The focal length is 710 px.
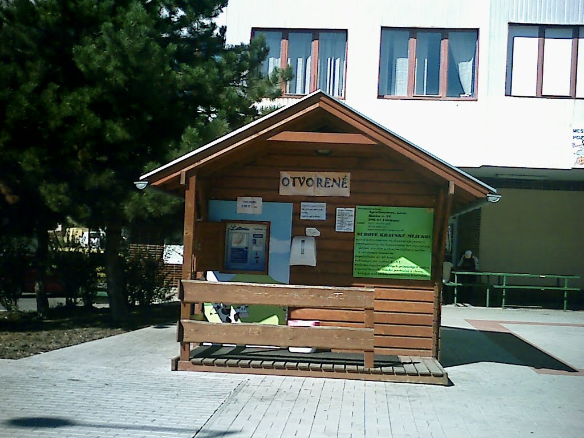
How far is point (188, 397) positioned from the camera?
24.5 ft

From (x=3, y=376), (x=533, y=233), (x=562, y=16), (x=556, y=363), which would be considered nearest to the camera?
(x=3, y=376)

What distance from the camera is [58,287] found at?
17.8 meters

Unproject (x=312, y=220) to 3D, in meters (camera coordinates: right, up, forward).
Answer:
(0.29, -0.03, 9.88)

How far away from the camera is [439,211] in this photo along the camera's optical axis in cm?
945

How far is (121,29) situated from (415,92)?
7.90 metres

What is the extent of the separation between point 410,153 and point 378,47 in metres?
9.44

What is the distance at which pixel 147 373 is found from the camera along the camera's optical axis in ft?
28.8

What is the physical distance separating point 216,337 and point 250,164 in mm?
2539

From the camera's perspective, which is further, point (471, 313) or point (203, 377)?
point (471, 313)

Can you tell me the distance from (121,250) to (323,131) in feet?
28.9

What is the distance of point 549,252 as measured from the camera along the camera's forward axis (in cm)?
2036

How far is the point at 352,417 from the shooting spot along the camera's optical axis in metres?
6.90

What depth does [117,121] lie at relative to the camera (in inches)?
508

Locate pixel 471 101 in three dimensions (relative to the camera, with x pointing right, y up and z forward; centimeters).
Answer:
(437, 285, 1733)

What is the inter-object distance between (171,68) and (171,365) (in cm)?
679

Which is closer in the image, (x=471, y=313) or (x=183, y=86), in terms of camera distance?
(x=183, y=86)

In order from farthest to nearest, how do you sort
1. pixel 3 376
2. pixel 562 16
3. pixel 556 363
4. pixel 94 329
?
pixel 562 16 > pixel 94 329 > pixel 556 363 > pixel 3 376

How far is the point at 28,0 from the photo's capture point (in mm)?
12969

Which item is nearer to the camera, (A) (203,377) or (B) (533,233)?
(A) (203,377)

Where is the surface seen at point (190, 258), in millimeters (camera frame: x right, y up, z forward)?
(-1303, -500, 9109)

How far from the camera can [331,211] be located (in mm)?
9875

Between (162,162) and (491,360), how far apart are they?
667 centimetres
